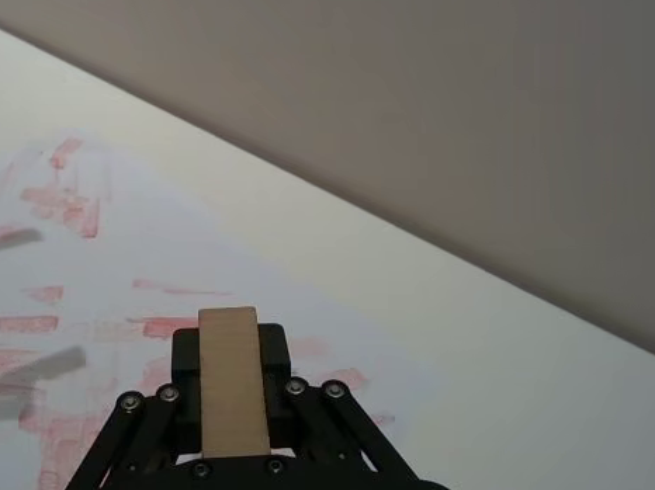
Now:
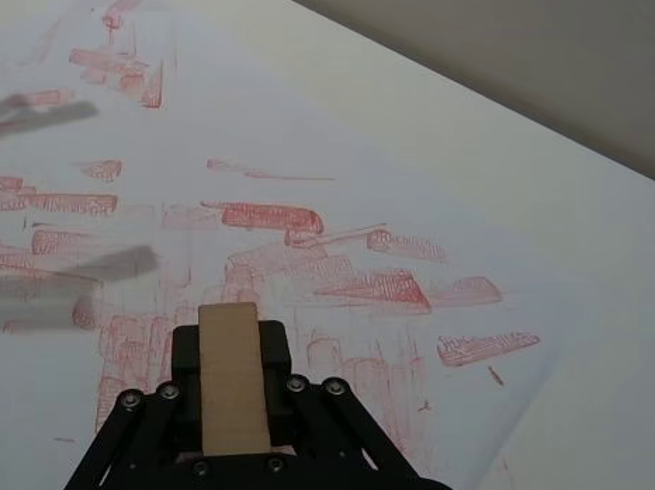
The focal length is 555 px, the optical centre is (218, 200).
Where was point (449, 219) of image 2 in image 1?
[330, 321]
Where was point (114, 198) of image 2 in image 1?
[55, 319]
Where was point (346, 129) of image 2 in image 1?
[249, 248]
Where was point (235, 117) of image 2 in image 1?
[158, 242]
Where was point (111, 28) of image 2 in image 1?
[57, 168]
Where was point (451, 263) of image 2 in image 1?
[330, 358]
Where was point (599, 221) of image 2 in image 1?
[452, 314]
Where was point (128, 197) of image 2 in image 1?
[67, 317]
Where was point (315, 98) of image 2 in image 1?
[225, 222]
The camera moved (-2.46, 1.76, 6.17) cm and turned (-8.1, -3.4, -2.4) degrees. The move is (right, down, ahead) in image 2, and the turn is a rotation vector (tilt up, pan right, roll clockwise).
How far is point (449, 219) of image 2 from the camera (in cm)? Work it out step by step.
Match in image 1: (330, 321)
Lens distortion: small
Without the rotation = (330, 321) rotated by (8.1, 3.4, 2.4) degrees = (358, 247)
Disparity in x = 358 - 449 = -91 px
Pixels from centre = 358 - 218 = 140 px
Depth = (focal length × move right - pixels from centre × move ahead) / disparity = (555 × (-2.46) - 140 × 6.17) / (-91) = (-1365.3 - 863.8) / (-91) = -2229.1 / (-91) = 24.5 cm
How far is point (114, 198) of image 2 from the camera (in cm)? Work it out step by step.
Match in image 1: (55, 319)
Lens distortion: small
Without the rotation = (55, 319) rotated by (8.1, 3.4, 2.4) degrees = (90, 232)
Disparity in y = 232 - 198 = 34 px
Pixels from centre = 232 - 200 = 32 px
Depth = (focal length × move down - pixels from centre × move ahead) / disparity = (555 × 1.76 - 32 × 6.17) / 34 = (976.8 - 197.44) / 34 = 779.36 / 34 = 22.9 cm
